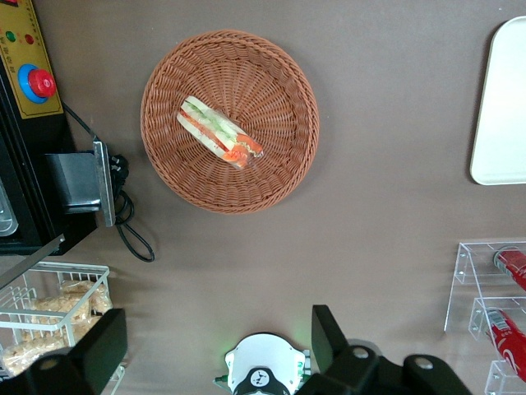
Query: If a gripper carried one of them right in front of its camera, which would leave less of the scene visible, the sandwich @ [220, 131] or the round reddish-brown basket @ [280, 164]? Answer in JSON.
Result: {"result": "the round reddish-brown basket"}
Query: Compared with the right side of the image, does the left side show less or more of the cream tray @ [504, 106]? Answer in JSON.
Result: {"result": "less"}
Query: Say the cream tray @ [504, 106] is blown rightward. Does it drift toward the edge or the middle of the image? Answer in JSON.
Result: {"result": "the edge"}
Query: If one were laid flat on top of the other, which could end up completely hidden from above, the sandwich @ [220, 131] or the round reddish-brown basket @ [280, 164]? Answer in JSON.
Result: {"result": "the sandwich"}
